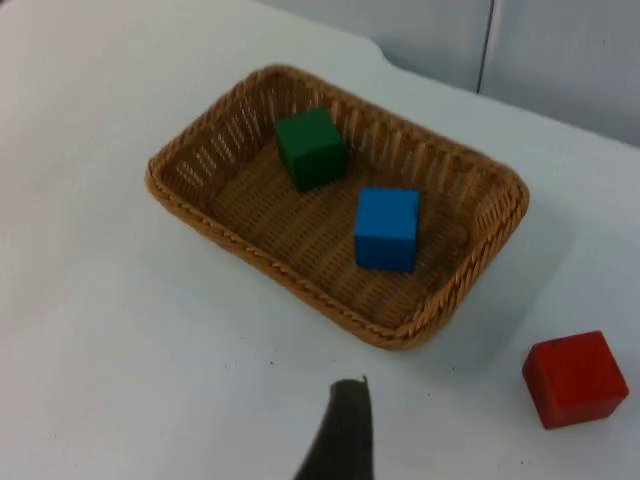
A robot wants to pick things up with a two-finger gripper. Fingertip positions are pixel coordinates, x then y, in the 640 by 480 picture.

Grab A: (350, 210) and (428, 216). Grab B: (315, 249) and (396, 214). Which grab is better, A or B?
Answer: A

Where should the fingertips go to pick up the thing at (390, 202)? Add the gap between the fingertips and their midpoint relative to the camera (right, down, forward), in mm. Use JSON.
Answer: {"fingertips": [[345, 231], [429, 236]], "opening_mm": 71, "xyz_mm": [58, -20, 520]}

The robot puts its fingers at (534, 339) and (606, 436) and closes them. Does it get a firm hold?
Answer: Yes

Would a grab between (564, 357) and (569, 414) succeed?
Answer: No

